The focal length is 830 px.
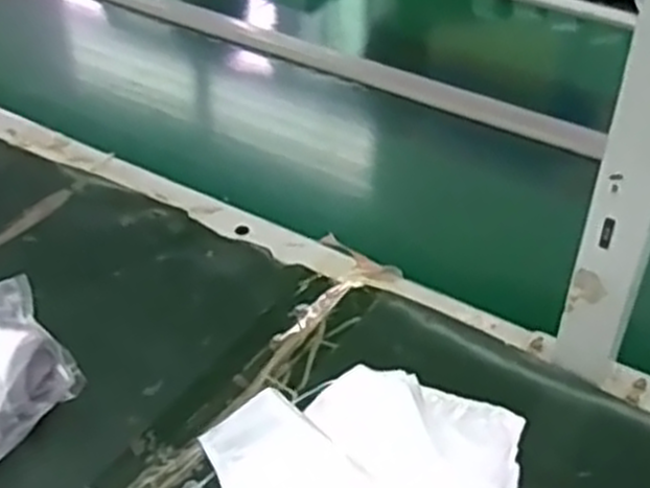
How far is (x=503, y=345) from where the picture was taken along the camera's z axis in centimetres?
63.4

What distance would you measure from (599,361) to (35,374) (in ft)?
1.34

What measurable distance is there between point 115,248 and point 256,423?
1.022ft

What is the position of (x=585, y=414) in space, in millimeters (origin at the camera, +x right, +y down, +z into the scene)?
(189, 124, 582)

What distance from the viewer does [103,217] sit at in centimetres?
78.2

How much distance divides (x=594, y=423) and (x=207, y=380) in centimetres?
28.7

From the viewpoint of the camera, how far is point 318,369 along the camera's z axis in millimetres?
620

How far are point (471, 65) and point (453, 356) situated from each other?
5.785ft

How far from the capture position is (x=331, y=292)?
691 millimetres

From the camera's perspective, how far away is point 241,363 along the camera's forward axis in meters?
0.64

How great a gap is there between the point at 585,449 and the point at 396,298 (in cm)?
19.3

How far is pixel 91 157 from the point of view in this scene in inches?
34.02

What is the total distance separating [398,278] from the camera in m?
0.71

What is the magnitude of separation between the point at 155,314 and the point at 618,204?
376mm

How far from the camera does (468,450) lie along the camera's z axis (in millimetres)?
522

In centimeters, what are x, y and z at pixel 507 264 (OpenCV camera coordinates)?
(53.1, 6.3, 237.4)

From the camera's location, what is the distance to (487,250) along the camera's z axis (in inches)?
95.77

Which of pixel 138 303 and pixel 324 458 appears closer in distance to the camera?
pixel 324 458

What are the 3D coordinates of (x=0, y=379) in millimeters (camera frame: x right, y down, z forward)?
(-215, 92, 560)
